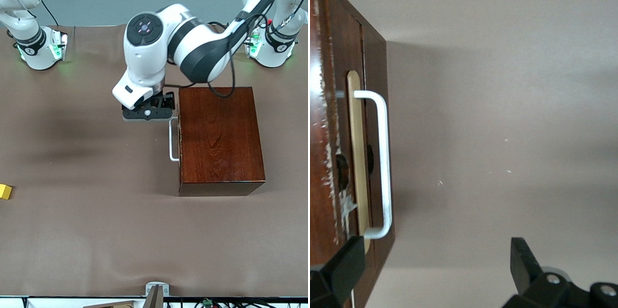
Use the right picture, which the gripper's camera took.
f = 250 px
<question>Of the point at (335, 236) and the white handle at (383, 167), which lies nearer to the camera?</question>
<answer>the point at (335, 236)</answer>
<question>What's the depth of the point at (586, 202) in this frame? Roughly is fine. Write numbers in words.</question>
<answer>eighteen inches</answer>
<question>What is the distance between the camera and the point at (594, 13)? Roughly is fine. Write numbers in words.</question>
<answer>sixteen inches</answer>
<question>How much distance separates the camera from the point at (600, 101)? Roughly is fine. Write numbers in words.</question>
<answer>seventeen inches</answer>
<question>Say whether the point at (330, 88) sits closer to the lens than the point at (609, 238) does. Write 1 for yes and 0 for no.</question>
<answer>1</answer>
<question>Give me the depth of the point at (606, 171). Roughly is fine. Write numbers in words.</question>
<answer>eighteen inches</answer>
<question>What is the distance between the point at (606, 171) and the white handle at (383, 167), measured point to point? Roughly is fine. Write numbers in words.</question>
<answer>fifteen inches</answer>
